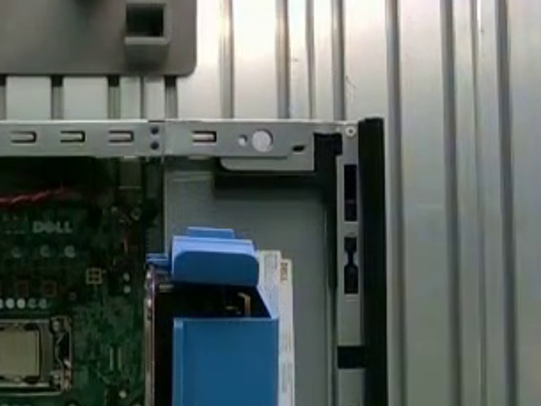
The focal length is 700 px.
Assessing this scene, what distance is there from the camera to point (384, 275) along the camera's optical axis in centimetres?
33.2

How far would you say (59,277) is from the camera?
450mm

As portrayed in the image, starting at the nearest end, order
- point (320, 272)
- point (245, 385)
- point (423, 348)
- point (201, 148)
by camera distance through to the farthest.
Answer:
point (245, 385), point (201, 148), point (320, 272), point (423, 348)

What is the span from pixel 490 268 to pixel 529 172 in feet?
0.243

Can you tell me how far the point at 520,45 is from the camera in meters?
0.537

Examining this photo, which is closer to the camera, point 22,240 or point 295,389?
point 295,389

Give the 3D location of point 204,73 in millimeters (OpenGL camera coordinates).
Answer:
(-47, 91, -495)

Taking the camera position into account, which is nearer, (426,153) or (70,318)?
(70,318)

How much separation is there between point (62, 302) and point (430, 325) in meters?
0.257

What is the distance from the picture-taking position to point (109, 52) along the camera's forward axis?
1.569 ft

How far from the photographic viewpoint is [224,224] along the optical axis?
334 millimetres

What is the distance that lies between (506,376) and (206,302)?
435mm

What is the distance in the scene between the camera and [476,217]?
524 mm

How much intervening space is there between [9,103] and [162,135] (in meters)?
0.203

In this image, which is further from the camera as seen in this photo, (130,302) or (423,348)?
(423,348)

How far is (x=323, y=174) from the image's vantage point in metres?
0.335

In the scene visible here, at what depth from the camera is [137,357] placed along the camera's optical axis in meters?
0.459

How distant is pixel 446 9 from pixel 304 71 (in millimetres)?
113

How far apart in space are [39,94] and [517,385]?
393 mm

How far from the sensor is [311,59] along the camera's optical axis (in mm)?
509

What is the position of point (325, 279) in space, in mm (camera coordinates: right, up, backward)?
(25, -36, -340)

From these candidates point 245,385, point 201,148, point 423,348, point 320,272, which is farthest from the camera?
point 423,348

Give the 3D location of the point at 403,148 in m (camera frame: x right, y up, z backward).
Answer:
(0.092, 0.039, -0.517)
